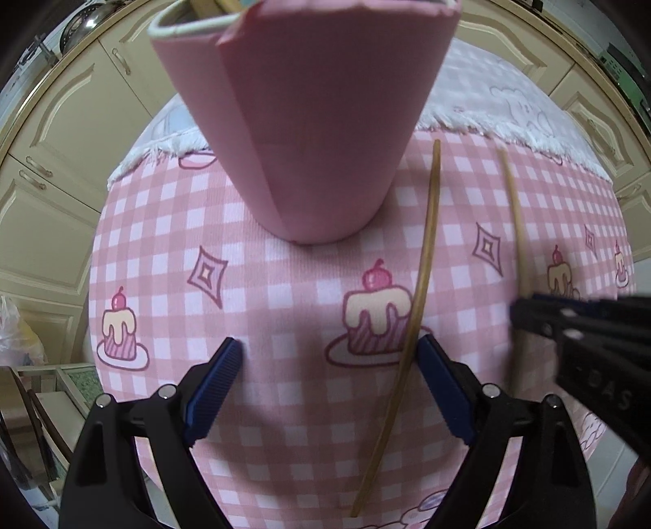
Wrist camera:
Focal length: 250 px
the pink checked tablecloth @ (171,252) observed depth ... 124mm.
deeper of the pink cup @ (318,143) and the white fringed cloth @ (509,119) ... The white fringed cloth.
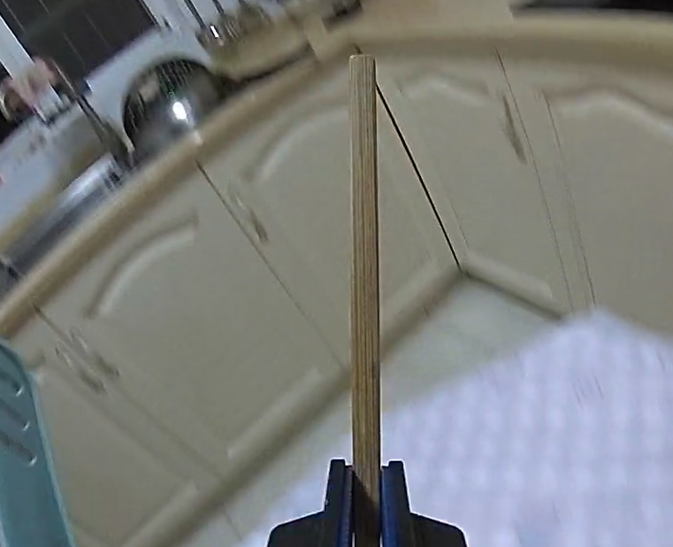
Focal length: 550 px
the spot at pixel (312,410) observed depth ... 1402mm.
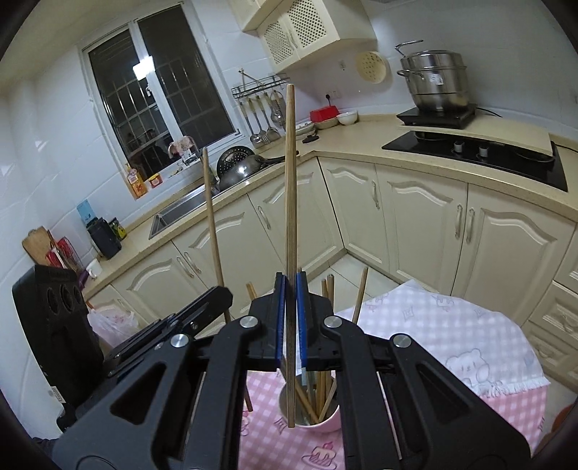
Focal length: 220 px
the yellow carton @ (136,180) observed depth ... 1236mm.
